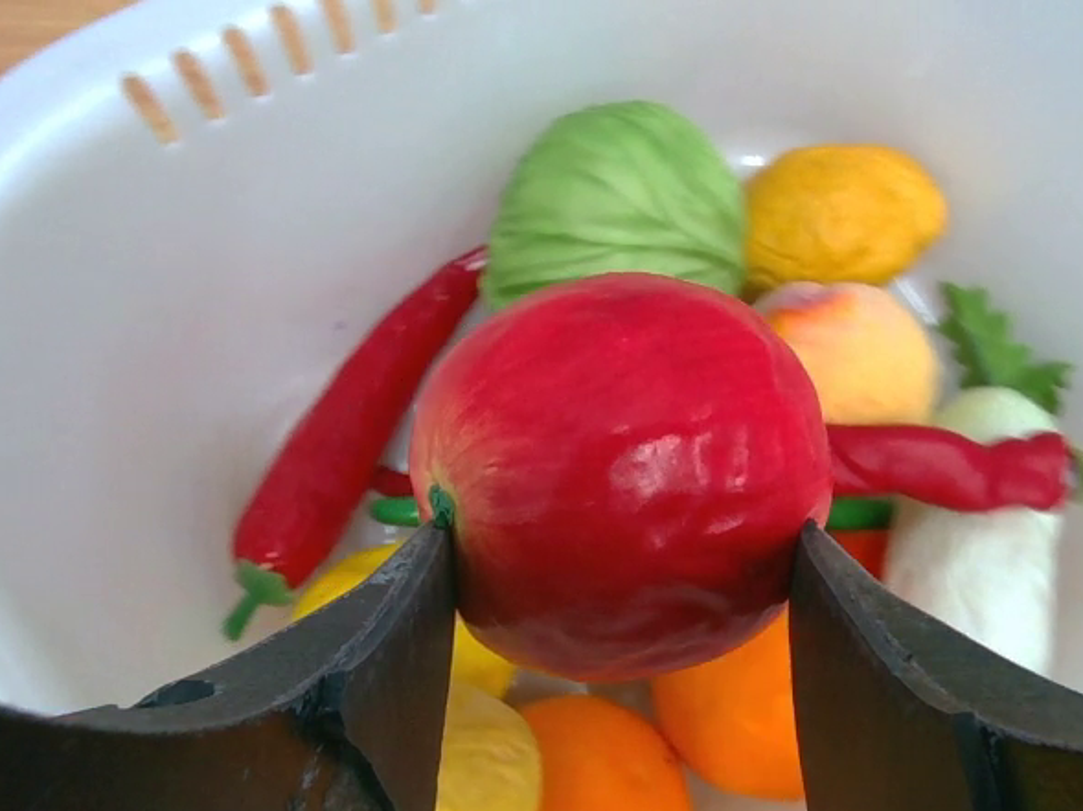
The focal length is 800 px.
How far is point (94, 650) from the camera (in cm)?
16.5
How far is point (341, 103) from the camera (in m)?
0.205
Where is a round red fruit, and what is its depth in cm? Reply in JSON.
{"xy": [626, 469], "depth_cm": 12.1}
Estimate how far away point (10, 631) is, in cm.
14.9
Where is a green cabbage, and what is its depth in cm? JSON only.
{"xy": [616, 194], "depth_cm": 23.5}
